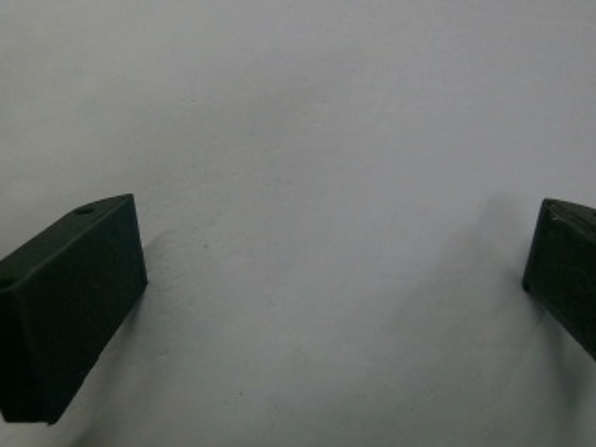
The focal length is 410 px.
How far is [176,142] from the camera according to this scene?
114mm

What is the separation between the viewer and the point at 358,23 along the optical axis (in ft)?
0.438

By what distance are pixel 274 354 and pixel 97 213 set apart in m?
0.047

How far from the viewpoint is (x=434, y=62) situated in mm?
127

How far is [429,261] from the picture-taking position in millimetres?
100

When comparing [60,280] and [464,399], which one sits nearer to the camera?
[60,280]

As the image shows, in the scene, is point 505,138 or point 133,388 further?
point 505,138

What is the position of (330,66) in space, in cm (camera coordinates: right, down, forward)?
(1.0, -4.9, 12.6)

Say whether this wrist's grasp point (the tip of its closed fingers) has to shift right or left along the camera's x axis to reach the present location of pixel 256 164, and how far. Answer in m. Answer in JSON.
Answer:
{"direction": "left", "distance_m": 0.024}

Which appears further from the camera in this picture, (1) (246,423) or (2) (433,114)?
(2) (433,114)

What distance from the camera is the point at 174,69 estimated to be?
125mm

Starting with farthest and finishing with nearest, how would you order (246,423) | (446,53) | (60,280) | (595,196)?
(446,53) → (595,196) → (246,423) → (60,280)

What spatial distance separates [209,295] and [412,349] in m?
0.049

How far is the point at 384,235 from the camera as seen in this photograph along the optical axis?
102 millimetres

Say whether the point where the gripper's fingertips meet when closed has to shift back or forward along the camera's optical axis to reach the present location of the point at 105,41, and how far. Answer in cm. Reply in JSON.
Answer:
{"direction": "forward", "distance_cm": 1.8}

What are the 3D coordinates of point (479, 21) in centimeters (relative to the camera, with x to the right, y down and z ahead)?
(6.2, -6.9, 13.5)

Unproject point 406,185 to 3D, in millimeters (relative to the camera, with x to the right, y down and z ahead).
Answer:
(29, -10, 109)

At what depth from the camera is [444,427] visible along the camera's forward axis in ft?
0.277

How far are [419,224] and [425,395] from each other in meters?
0.041

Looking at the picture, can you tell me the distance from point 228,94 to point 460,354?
0.311 ft

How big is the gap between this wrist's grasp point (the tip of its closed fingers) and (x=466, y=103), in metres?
0.055

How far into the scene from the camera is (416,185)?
109 millimetres

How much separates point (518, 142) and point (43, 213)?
0.431 feet

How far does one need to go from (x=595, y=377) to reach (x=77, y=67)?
0.531 ft

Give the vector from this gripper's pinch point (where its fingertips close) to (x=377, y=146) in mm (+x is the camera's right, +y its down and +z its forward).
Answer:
(9, -24, 2)

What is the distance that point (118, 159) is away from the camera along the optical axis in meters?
0.112

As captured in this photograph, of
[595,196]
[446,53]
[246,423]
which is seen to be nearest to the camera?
[246,423]
